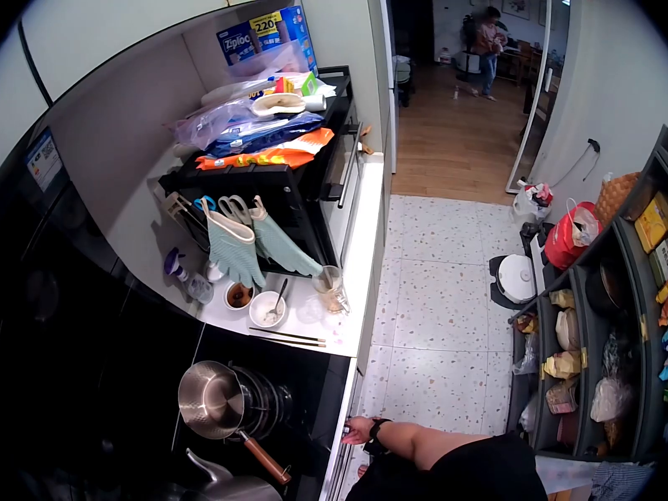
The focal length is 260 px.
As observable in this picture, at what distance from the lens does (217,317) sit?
813 mm

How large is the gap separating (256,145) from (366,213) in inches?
22.26

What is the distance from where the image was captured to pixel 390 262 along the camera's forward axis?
5.843 ft

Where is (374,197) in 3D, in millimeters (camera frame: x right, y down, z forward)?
(161, -209, 993)

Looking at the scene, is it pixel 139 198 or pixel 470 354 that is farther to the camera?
pixel 470 354

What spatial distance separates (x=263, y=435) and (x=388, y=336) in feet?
3.561

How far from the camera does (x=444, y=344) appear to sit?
140.2 cm

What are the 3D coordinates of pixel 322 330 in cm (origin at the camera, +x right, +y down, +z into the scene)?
(-3.4, 23.5, 72.9)

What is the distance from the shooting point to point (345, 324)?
729mm

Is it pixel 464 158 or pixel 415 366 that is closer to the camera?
pixel 415 366

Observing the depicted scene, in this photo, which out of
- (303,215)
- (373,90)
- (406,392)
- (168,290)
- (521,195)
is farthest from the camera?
(521,195)

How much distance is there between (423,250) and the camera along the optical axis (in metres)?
1.807

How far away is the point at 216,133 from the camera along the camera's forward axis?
1.458ft

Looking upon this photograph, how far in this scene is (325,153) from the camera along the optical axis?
0.605 metres

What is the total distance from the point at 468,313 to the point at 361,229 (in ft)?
3.537

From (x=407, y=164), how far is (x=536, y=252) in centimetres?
155.9

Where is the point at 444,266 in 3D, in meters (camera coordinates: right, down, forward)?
(0.777, 0.111, 1.689)

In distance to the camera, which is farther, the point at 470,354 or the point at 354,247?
the point at 470,354

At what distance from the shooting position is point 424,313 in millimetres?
1539

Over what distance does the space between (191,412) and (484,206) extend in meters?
2.349

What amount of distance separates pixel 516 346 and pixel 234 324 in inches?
62.38

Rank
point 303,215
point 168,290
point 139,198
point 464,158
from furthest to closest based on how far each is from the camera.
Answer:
1. point 464,158
2. point 168,290
3. point 139,198
4. point 303,215

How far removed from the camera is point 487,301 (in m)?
1.510
